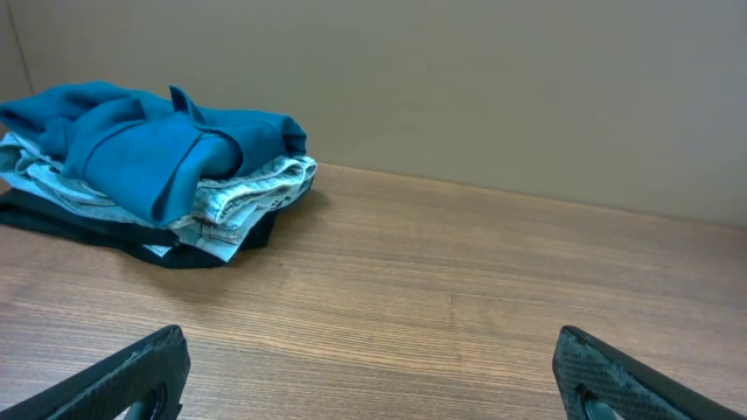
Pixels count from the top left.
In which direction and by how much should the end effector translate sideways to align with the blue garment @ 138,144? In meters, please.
0.198 metres left

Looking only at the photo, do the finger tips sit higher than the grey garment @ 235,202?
Nope

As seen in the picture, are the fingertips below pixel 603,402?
Nope

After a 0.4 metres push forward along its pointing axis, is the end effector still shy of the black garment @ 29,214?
Nope

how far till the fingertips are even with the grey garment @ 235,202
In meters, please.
~0.243 metres

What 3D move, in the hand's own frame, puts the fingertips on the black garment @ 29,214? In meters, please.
0.344 metres left; 0.095 metres down; 0.263 metres forward

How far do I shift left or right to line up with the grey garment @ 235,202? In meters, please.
0.127 metres left

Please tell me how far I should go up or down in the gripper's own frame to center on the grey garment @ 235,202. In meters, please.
0.073 metres down

